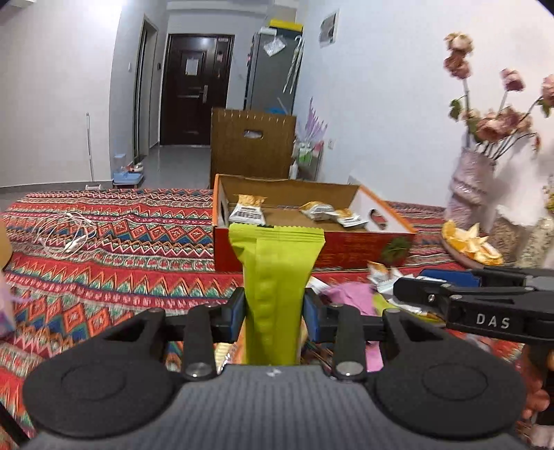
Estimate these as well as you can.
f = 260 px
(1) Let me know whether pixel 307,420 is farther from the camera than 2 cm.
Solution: Yes.
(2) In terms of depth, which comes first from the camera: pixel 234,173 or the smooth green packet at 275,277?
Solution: Going with the smooth green packet at 275,277.
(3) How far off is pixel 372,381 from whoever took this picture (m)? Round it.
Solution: Depth: 0.05 m.
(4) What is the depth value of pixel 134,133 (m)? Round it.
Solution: It's roughly 2.94 m from the lens.
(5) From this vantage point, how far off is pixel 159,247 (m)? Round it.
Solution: The depth is 0.37 m.
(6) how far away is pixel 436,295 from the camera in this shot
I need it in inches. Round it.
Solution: Looks like 5 in.
